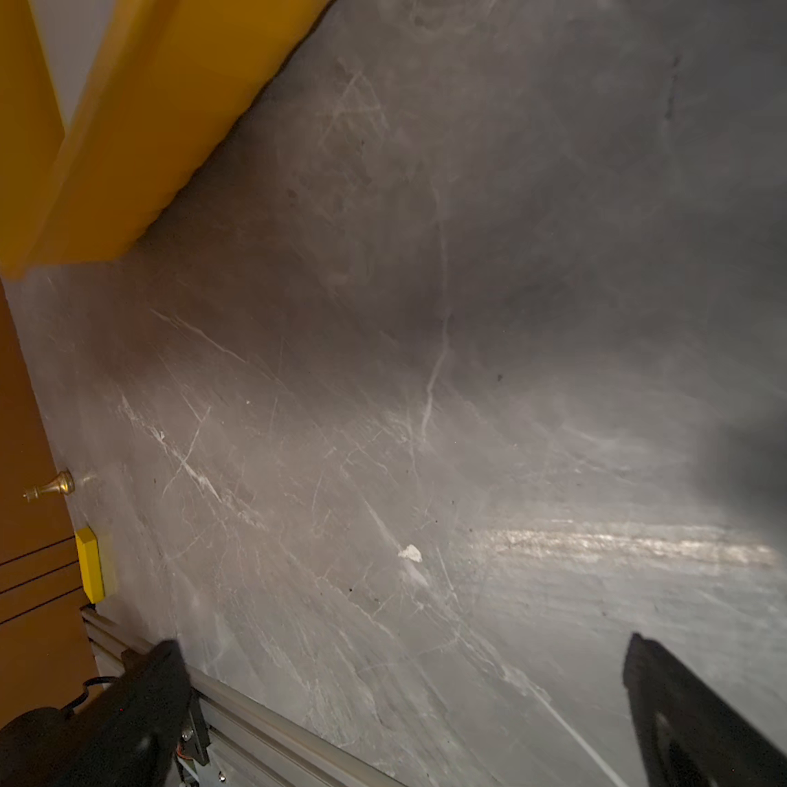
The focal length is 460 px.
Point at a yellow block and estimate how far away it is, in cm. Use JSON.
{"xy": [89, 551], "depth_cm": 56.9}
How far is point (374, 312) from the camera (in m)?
0.190
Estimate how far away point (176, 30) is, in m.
0.145
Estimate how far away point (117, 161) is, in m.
0.197
